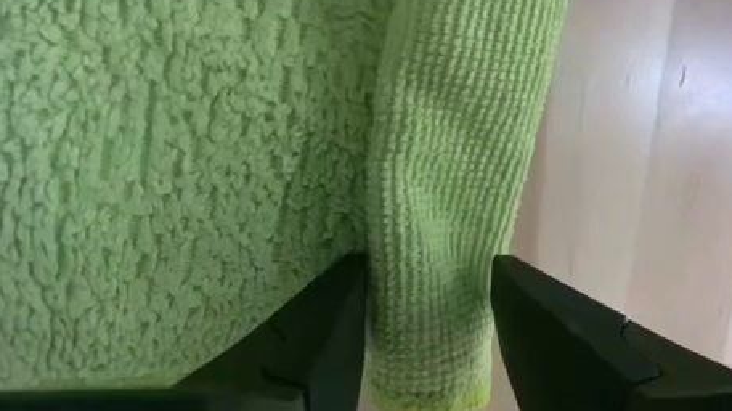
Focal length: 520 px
Right now, the lime green towel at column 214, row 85 is 60mm from the gripper tips.
